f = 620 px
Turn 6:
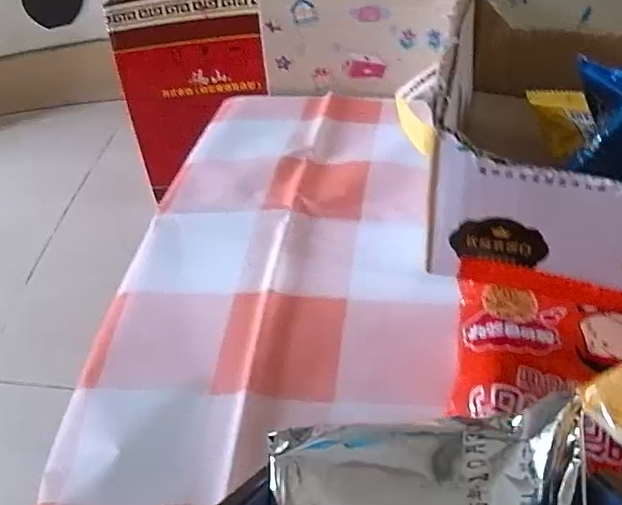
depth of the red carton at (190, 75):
0.647 meters.
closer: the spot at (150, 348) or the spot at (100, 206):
The spot at (150, 348).
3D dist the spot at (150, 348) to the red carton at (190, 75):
0.448 meters.
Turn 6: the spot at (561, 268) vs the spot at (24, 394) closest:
The spot at (561, 268).
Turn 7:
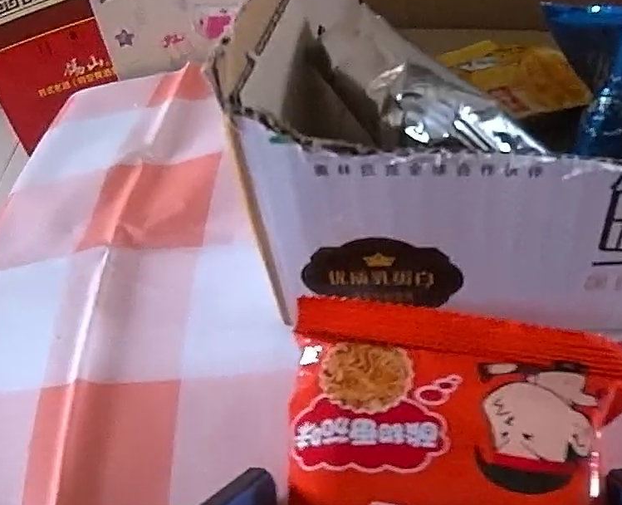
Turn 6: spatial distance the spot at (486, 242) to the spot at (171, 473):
0.159 meters.
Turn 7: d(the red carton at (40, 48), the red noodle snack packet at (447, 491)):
0.544 meters.
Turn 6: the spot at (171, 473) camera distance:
0.223 meters.
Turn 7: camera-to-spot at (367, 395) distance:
0.137 meters.
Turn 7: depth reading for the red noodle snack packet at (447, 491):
0.118 meters.
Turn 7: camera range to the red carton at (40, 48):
0.516 meters.
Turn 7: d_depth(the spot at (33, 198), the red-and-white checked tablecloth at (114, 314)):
0.060 meters.
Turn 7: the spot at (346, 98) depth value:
0.170 meters.
